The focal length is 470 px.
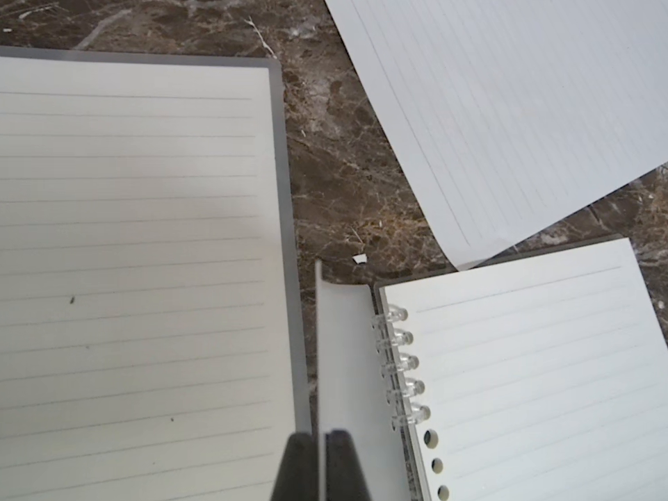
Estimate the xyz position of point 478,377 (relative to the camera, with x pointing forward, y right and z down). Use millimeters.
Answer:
(220, 64, 52)

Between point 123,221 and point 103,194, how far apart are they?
0.014 meters

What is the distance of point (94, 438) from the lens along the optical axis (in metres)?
0.173

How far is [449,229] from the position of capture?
0.768ft

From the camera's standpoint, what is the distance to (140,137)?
0.641 ft

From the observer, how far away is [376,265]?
0.722 ft

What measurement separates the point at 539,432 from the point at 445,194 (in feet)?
0.358

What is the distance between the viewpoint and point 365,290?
21.6 cm

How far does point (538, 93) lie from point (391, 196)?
0.375ft

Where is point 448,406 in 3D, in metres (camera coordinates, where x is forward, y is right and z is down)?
(0.213, 0.049, 0.061)

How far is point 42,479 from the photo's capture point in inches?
6.55

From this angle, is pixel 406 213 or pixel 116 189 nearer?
pixel 116 189

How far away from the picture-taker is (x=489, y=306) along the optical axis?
0.229 m

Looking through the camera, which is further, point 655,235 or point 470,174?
point 655,235

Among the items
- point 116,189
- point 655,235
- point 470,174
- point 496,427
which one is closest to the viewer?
point 116,189

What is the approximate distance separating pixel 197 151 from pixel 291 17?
8.8 centimetres

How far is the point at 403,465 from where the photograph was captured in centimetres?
20.3

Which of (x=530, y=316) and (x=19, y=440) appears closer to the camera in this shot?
(x=19, y=440)

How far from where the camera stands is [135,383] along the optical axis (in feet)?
0.589

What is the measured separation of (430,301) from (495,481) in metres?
0.074

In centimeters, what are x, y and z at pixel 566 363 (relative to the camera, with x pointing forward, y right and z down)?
(23.5, 11.0, 4.9)

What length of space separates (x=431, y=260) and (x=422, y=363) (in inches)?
1.78

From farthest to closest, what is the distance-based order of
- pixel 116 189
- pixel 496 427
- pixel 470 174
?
pixel 470 174, pixel 496 427, pixel 116 189
